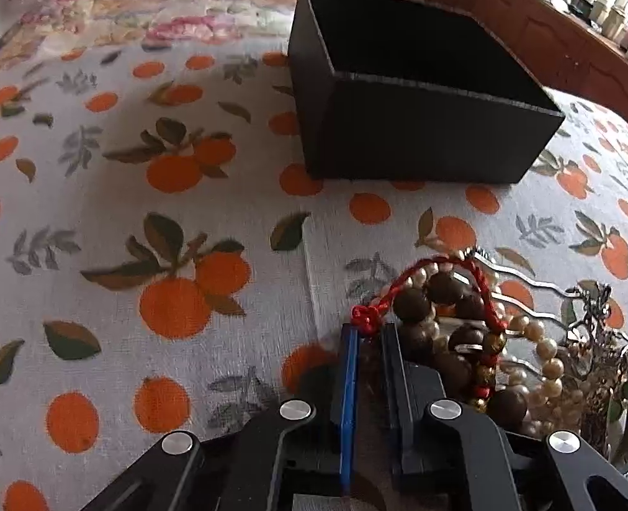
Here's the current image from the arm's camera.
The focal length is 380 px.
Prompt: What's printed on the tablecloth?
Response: Oranges and leaves

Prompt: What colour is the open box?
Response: Black

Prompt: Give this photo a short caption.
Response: Gripper reaching for jewellery on a table

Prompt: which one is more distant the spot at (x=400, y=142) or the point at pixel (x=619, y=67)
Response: the point at pixel (x=619, y=67)

